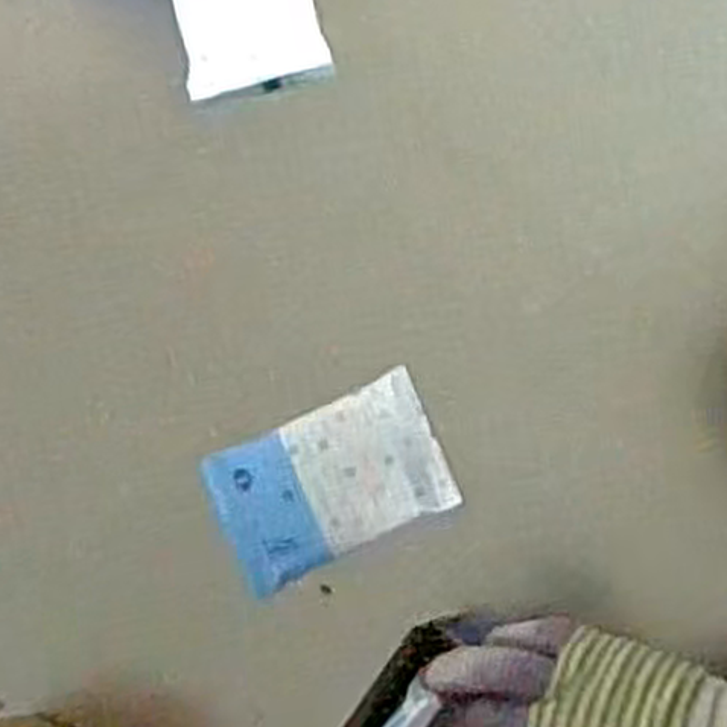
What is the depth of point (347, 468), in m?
0.69
